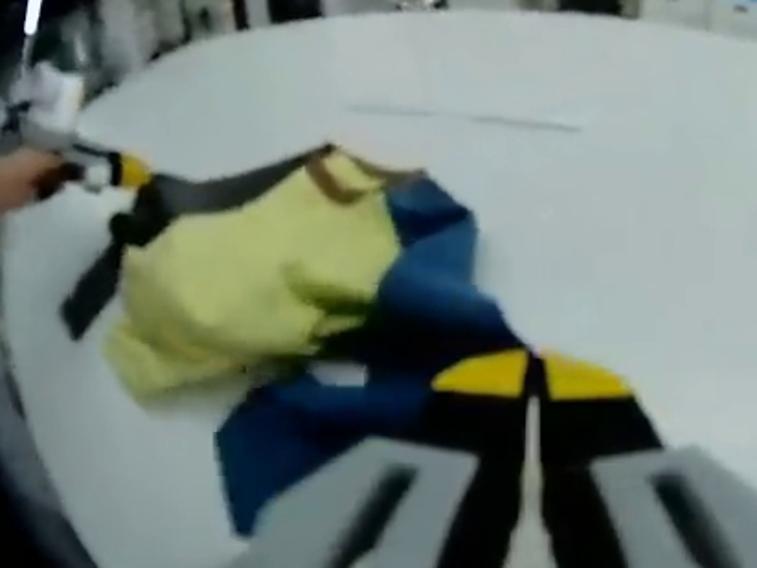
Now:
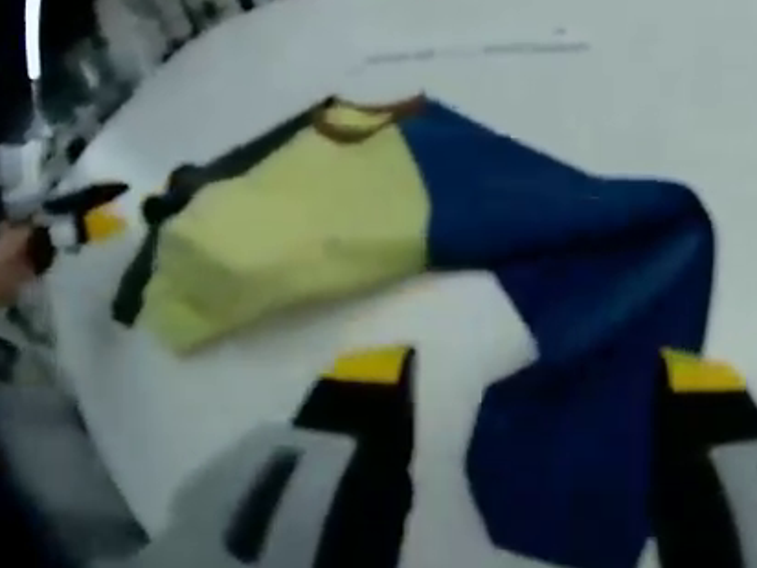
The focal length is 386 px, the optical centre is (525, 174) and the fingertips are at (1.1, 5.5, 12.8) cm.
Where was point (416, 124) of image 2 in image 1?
[403, 185]
